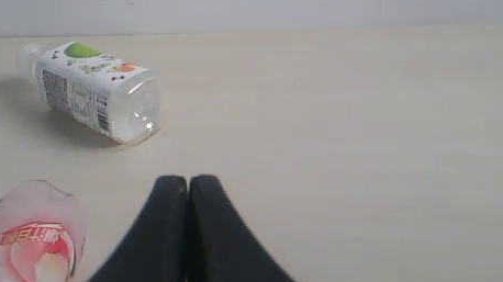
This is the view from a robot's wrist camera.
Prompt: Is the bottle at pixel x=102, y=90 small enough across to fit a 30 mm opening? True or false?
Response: false

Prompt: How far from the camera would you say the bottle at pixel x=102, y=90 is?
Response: approximately 18.3 in

